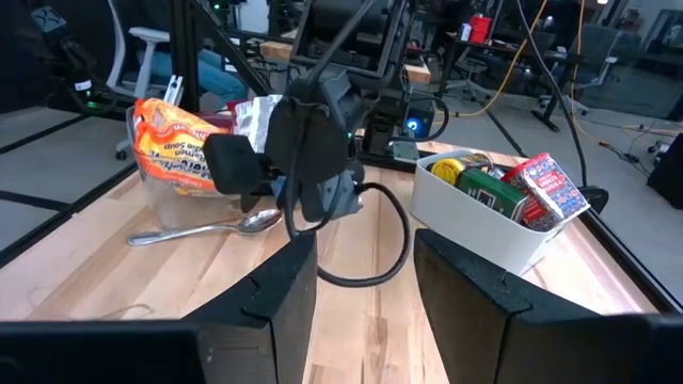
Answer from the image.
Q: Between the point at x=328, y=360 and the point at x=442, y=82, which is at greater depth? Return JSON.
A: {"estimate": "point at x=442, y=82"}
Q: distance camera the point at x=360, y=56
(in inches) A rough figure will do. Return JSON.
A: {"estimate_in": 11}
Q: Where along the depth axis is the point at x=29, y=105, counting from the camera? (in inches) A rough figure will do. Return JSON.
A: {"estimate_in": 107}
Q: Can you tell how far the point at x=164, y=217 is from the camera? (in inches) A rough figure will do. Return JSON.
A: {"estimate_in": 17}
